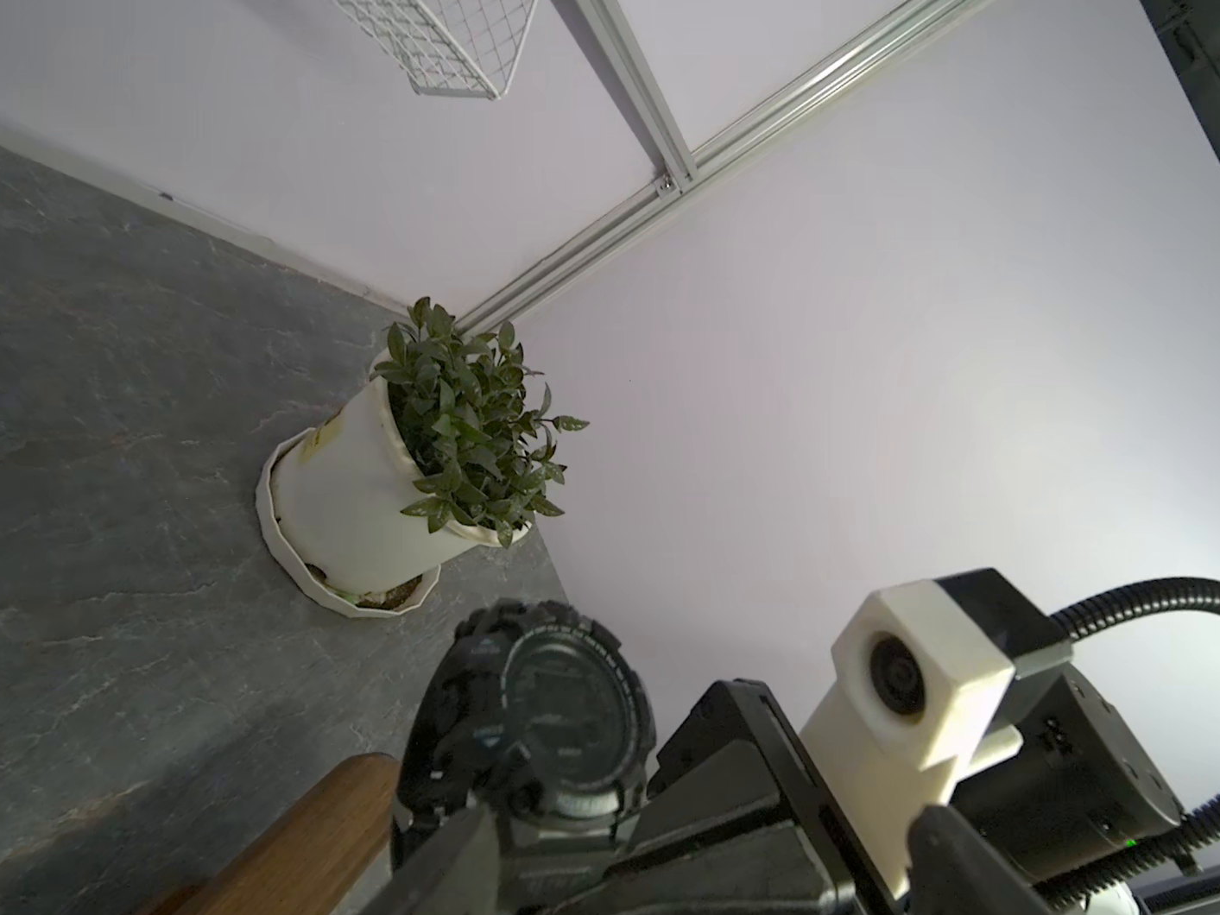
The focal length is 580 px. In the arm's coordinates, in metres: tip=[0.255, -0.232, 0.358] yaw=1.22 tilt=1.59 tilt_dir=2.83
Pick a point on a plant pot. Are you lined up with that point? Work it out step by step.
Plant pot: at (338, 483)
Spot straight below the gripper: left of the image
Error right in the image ≈ -0.073 m (measured in the arm's xy plane; from this camera angle, the point appears right of the landing spot)
Error up in the image ≈ 0.322 m
Image right, in the arm's axes = (cos(yaw), sin(yaw)) = (cos(1.22), sin(1.22)) = (0.344, 0.939)
Image up, in the arm's axes = (-sin(yaw), cos(yaw)) = (-0.939, 0.344)
Move = error right × image right + error up × image up = -0.073 × (0.344, 0.939) + 0.322 × (-0.939, 0.344) = (-0.327, 0.042) m
Target = tip + move = (0.255, -0.232) + (-0.327, 0.042) = (-0.072, -0.190) m
Length of the move = √((-0.327)² + 0.042²) = 0.330 m
Lined up (within 0.02 m)? 0.330 ≥ 0.02, so no
